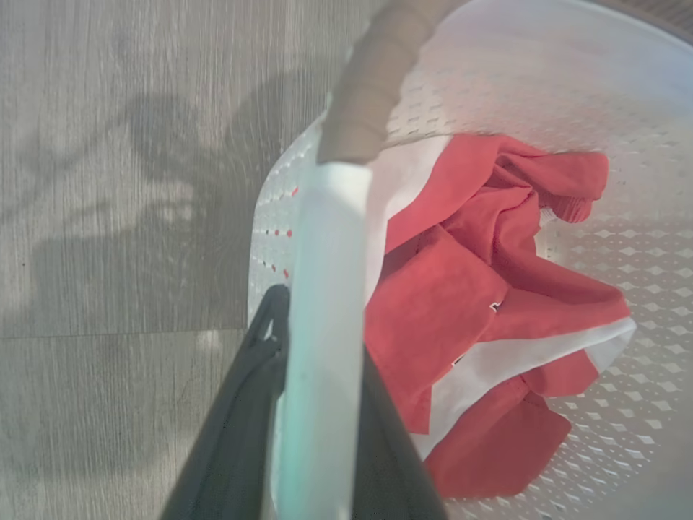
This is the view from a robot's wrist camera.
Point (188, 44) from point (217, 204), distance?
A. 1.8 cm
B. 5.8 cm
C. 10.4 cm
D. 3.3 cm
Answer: C.
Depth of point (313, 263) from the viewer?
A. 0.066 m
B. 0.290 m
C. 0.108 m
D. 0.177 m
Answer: A.
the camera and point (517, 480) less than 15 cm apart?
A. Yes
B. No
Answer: B.
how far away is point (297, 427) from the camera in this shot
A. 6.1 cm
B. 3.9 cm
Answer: A.
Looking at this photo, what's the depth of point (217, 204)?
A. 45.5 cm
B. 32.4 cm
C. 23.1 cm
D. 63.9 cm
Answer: C.
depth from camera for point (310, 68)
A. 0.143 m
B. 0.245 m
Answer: B.
